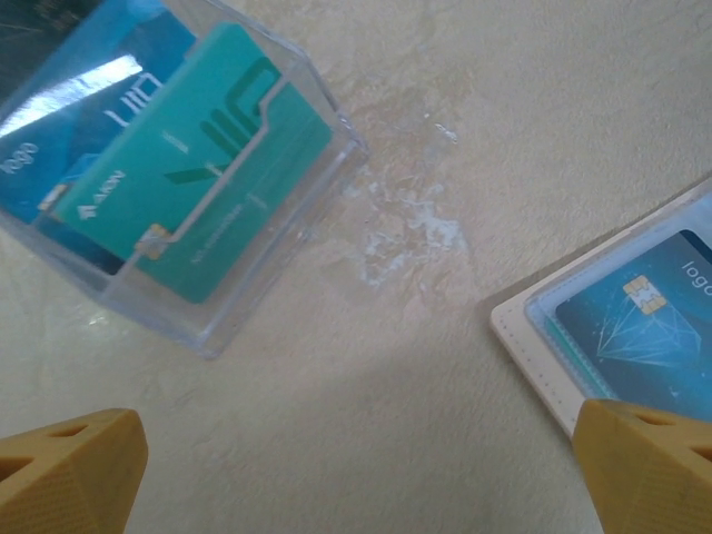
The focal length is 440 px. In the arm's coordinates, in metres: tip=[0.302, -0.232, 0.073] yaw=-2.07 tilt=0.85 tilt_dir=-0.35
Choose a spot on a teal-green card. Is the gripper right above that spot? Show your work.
Teal-green card: pixel (149, 180)
Spot straight below the gripper: (382, 427)
Gap right in the picture ≈ -0.071 m
Gap up in the picture ≈ 0.075 m
Picture right, in the arm's axes = (cos(yaw), sin(yaw)) = (cos(-2.07), sin(-2.07)) = (-0.479, -0.878)
Picture up, in the arm's axes = (-sin(yaw), cos(yaw)) = (0.878, -0.479)
Move = gap right * picture right + gap up * picture up = -0.071 * (-0.479, -0.878) + 0.075 * (0.878, -0.479) = (0.100, 0.026) m
Target = tip + move = (0.302, -0.232) + (0.100, 0.026) = (0.402, -0.206) m
Distance to move = sqrt(0.100^2 + 0.026^2) = 0.103 m
Lined up (within 0.02 m)? 0.103 >= 0.02, so no
